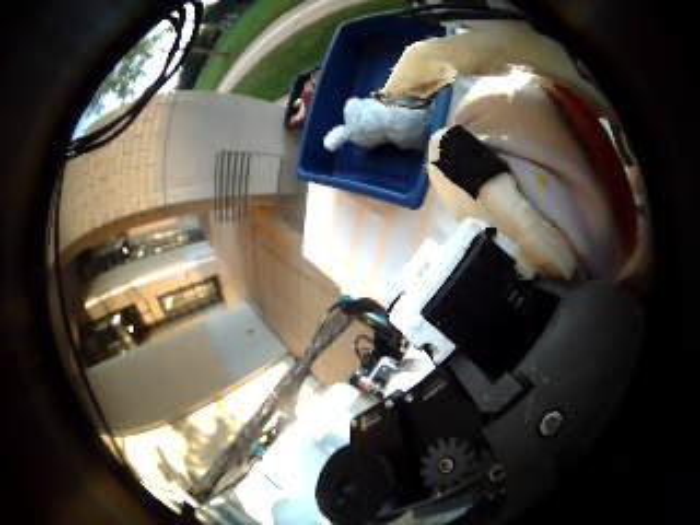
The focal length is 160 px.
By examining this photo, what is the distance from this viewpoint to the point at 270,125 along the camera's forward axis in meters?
1.044

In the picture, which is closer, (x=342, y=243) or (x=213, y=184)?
(x=342, y=243)

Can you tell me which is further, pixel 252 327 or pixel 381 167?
pixel 252 327

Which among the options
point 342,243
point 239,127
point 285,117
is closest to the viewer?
point 342,243

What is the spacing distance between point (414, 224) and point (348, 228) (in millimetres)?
146

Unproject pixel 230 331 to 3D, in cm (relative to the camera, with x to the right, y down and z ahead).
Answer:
(-254.9, 158.3, 290.8)

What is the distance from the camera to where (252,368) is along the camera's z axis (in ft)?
7.846

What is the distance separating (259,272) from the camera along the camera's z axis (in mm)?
2689

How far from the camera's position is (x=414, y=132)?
0.188 m

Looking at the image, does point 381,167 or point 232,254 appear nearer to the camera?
point 381,167

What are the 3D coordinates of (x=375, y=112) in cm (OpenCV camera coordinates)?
(3.9, -21.8, 19.4)

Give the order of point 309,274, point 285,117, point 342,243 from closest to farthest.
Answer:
1. point 342,243
2. point 285,117
3. point 309,274

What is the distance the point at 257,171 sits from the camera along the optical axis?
1.139m

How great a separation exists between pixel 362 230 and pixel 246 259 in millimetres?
3350

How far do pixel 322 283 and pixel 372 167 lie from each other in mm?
1512

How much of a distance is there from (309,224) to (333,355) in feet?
6.669

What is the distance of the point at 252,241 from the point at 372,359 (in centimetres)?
274.4

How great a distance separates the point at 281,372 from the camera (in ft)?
8.238

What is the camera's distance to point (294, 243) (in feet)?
6.026

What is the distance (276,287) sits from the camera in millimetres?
2401

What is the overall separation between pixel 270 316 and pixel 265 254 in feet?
4.389

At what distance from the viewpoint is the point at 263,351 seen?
108.98 inches

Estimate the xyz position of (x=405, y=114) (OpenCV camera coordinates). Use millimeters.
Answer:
(78, -196, 172)
